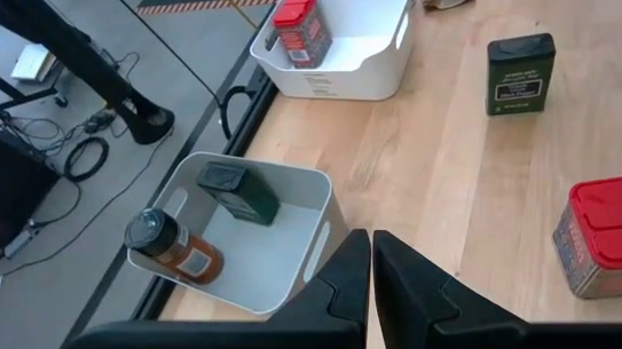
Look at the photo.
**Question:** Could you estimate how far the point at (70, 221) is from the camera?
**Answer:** 192 centimetres.

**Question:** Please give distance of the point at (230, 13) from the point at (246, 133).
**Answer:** 228 centimetres.

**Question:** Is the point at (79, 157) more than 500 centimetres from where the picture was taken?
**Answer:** No.

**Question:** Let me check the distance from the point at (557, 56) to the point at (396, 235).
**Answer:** 29 centimetres.

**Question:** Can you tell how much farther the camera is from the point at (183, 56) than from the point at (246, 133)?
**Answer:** 190 centimetres.

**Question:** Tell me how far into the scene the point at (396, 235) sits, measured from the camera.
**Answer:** 37 centimetres.

